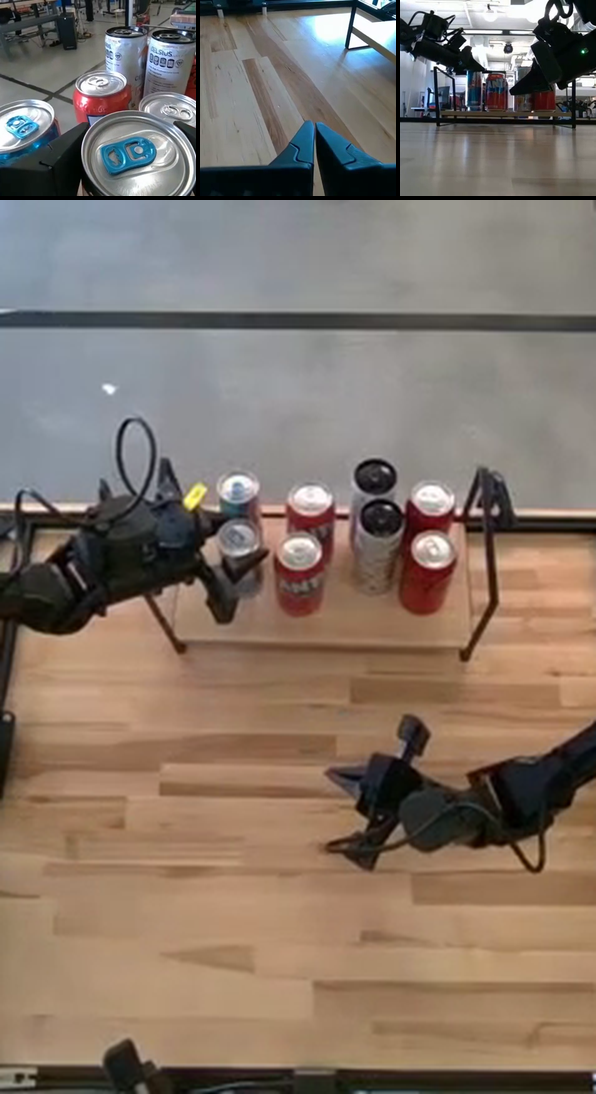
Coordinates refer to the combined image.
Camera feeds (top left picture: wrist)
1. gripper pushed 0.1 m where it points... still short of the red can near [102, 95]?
No.
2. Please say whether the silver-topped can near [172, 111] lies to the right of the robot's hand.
Yes.
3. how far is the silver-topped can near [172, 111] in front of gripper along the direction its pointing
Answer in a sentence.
For the fingertips to be even with the silver-topped can near [172, 111], the arm must advance 40 mm.
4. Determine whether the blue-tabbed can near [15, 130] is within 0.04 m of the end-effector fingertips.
No.
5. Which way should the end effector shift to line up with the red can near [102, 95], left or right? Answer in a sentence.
Relative to the gripper, the red can near [102, 95] is on the left.
